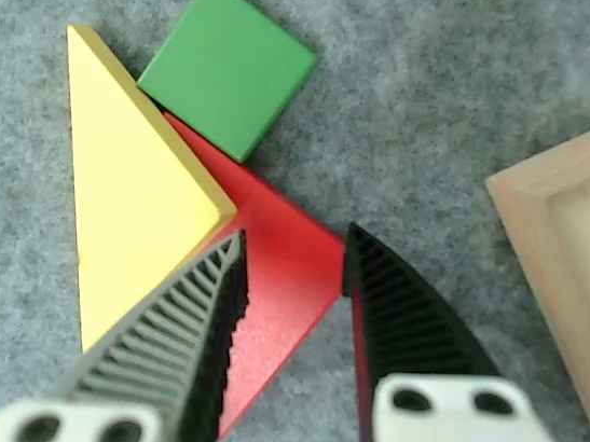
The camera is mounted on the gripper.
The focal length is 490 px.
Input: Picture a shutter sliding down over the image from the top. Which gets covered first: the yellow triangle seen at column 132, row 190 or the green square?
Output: the green square
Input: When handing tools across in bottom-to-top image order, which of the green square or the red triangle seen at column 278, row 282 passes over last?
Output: the green square
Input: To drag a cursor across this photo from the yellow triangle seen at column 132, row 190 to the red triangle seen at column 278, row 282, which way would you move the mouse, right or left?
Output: right
